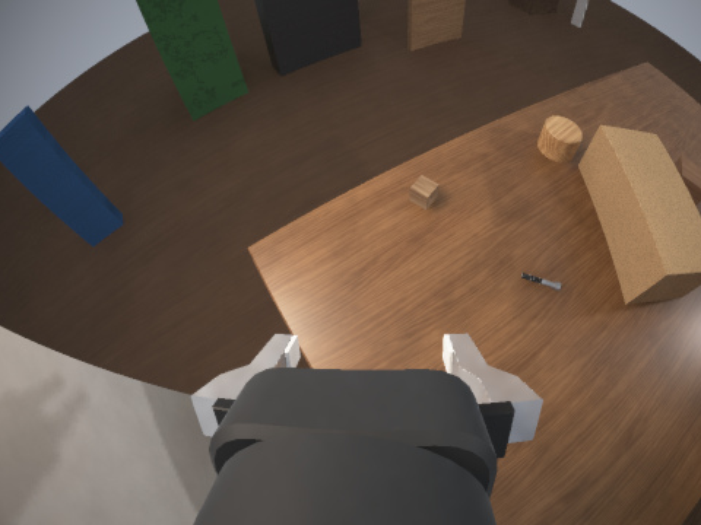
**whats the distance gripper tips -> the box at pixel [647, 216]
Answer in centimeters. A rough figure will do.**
Approx. 30 cm

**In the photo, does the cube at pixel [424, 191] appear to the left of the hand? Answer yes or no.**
No

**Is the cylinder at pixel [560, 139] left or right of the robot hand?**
Right

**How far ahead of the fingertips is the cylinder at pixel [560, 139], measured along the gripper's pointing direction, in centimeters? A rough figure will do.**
Approx. 26 cm

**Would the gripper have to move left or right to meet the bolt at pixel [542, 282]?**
Right

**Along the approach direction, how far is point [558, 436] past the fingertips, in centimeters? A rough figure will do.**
Approx. 7 cm

